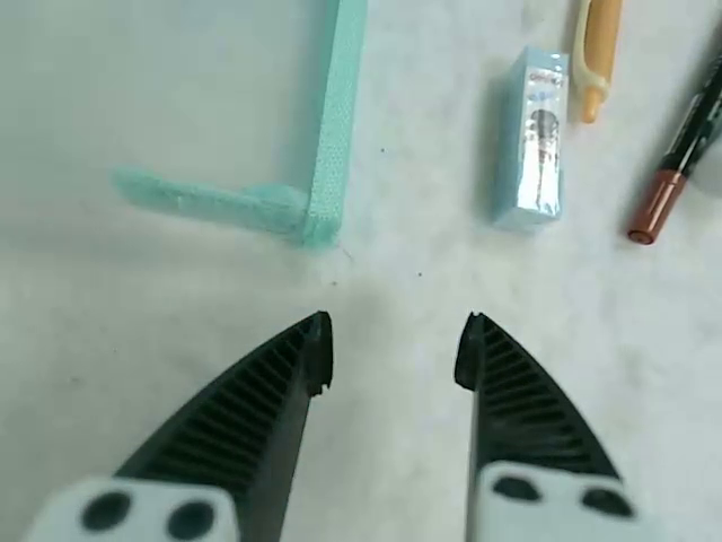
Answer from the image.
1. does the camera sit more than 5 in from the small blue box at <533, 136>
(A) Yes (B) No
(A)
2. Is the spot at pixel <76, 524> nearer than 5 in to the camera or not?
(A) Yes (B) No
(A)
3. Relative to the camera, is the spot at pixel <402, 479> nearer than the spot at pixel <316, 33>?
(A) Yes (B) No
(A)
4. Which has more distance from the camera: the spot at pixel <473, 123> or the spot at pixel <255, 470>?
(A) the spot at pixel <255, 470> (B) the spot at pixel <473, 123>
(B)
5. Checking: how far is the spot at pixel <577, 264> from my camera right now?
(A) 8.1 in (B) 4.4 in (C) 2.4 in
(A)
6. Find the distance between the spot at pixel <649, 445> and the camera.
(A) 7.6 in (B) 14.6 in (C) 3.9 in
(A)
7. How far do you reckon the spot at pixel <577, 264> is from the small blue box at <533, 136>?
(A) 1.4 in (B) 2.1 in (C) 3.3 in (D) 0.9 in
(B)
